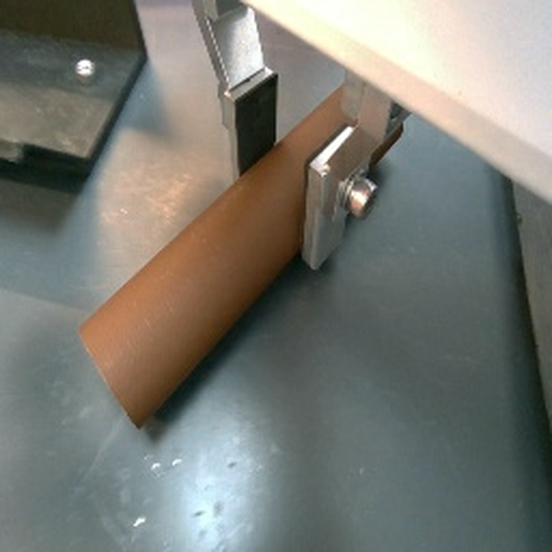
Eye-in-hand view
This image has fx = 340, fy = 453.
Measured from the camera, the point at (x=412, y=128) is 18.4 centimeters away.
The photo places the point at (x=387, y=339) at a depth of 13.5 centimeters.
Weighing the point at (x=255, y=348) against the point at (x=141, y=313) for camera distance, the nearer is the point at (x=141, y=313).
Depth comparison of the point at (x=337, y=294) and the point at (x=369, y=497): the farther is the point at (x=337, y=294).
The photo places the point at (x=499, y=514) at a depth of 11.0 centimeters.
